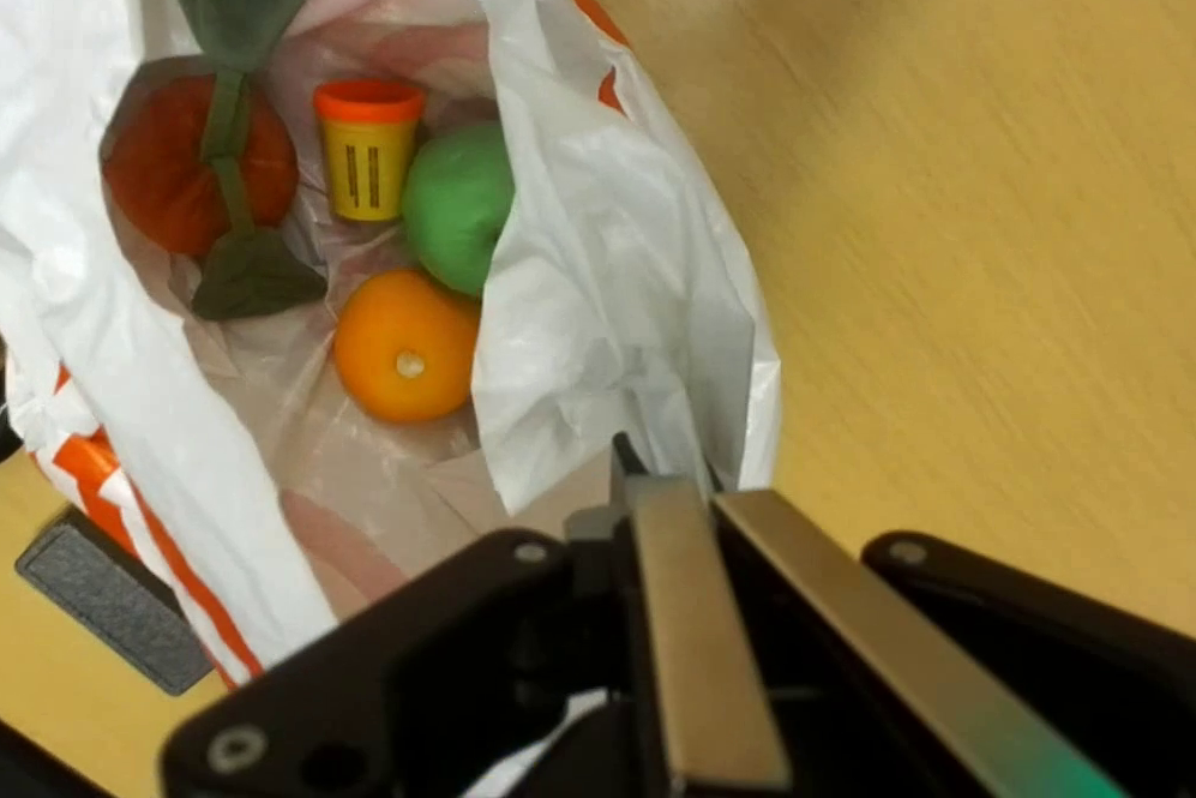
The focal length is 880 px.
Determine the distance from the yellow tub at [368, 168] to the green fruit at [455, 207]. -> 4.5 centimeters
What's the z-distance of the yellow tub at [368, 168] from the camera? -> 38.1 centimeters
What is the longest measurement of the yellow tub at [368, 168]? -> 6.3 centimeters
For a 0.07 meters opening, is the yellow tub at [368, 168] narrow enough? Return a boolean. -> true
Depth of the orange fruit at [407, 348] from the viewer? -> 40.4 centimeters
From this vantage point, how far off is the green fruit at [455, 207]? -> 36.6 centimeters
